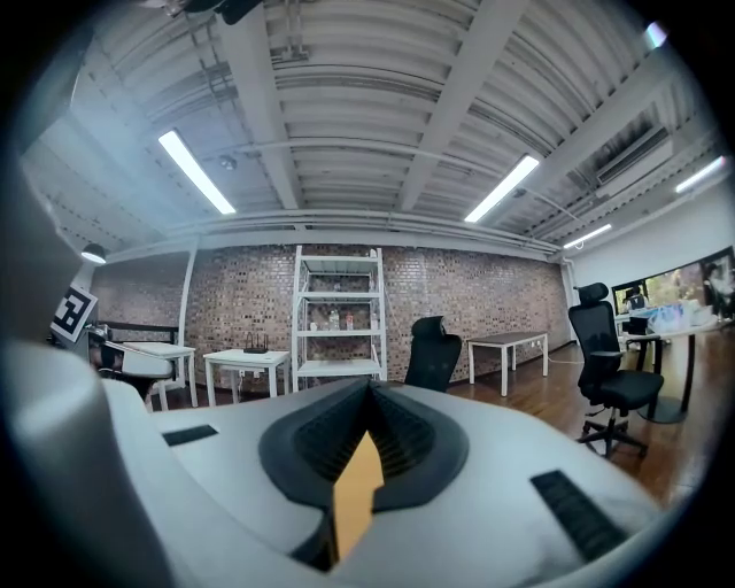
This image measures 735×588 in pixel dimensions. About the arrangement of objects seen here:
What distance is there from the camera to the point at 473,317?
273.6 cm

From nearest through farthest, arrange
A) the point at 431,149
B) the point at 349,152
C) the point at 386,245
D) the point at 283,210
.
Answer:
the point at 431,149 → the point at 349,152 → the point at 283,210 → the point at 386,245

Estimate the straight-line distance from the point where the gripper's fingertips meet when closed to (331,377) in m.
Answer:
2.48

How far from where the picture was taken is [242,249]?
247.0 centimetres

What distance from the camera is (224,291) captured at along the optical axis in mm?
2279

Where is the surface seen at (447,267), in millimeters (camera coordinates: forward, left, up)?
(2862, -1374, 423)

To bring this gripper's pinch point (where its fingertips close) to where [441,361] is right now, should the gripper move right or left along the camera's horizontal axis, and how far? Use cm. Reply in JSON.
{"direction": "right", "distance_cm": 45.7}

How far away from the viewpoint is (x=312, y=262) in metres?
2.03

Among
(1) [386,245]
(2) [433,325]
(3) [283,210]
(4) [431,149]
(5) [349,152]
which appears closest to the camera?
(2) [433,325]

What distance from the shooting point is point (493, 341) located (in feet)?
6.95

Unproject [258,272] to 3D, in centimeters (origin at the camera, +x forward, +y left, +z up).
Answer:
(242.6, 169.9, 28.7)

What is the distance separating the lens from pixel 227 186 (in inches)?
72.83

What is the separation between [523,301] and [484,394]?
7.734 ft

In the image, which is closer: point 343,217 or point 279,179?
point 279,179

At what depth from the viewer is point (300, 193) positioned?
2122 millimetres

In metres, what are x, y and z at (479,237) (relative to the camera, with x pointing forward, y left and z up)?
(2.774, -2.018, 0.986)

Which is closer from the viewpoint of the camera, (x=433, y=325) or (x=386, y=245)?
(x=433, y=325)

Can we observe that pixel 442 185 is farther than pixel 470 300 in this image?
No

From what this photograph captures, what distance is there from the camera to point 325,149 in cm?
160.0

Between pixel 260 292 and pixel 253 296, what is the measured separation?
0.425 feet

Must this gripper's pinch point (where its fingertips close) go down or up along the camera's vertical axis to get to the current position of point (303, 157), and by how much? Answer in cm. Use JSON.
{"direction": "up", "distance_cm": 161.8}

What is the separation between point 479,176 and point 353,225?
6.416 feet

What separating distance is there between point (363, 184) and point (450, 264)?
1961 mm

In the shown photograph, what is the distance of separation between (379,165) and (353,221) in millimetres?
819

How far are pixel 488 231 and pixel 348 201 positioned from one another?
7.983 feet

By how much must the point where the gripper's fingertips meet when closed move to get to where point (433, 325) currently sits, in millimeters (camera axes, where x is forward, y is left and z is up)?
(994, -438, -175)

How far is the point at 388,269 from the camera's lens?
8.866 ft
